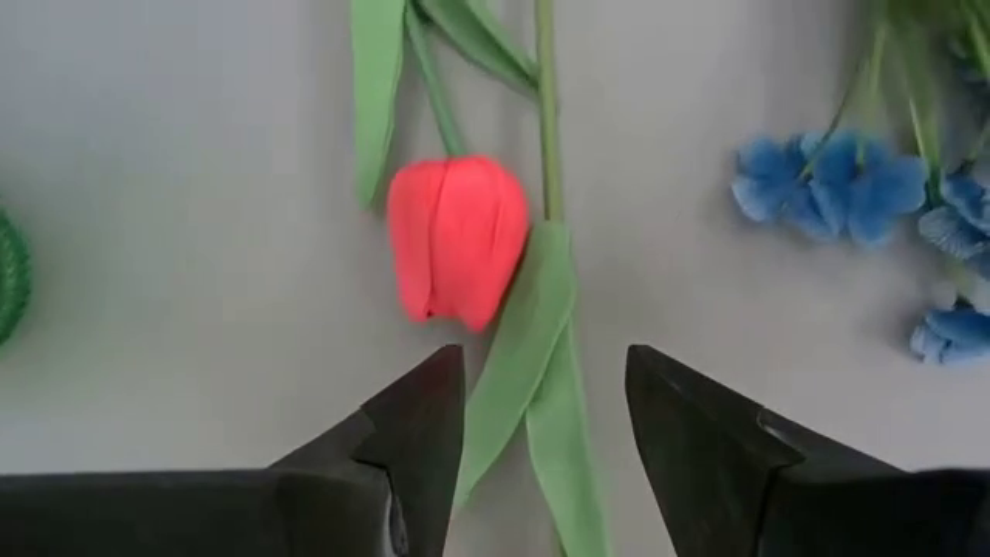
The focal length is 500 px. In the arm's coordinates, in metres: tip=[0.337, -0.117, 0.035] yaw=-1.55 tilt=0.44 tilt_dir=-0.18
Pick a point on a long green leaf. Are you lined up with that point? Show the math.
Long green leaf: at (526, 348)
Where the gripper would land: (527, 361)
Error right in the picture ~ 0.000 m
Error up in the picture ~ 0.003 m
Picture right, in the arm's axes = (cos(yaw), sin(yaw)) = (cos(-1.55), sin(-1.55)) = (0.021, -1.000)
Picture up, in the arm's axes = (-sin(yaw), cos(yaw)) = (1.000, 0.021)
Move = error right * picture right + error up * picture up = 0.000 * (0.021, -1.000) + 0.003 * (1.000, 0.021) = (0.003, 0.000) m
Goal = tip + move = (0.337, -0.117) + (0.003, 0.000) = (0.340, -0.117) m
Distance to move = sqrt(0.003**2 + 0.000**2) = 0.003 m
Lined up (within 0.02 m)? 0.003 < 0.02, so yes
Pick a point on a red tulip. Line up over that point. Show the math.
Red tulip: at (457, 240)
Where the gripper would land: (527, 361)
Error right in the picture ~ -0.019 m
Error up in the picture ~ 0.030 m
Picture right, in the arm's axes = (cos(yaw), sin(yaw)) = (cos(-1.55), sin(-1.55)) = (0.021, -1.000)
Picture up, in the arm's axes = (-sin(yaw), cos(yaw)) = (1.000, 0.021)
Move = error right * picture right + error up * picture up = -0.019 * (0.021, -1.000) + 0.030 * (1.000, 0.021) = (0.030, 0.020) m
Goal = tip + move = (0.337, -0.117) + (0.030, 0.020) = (0.367, -0.097) m
Distance to move = sqrt(0.030**2 + 0.020**2) = 0.036 m
Lined up before moving (within 0.02 m)? 0.036 >= 0.02, so no
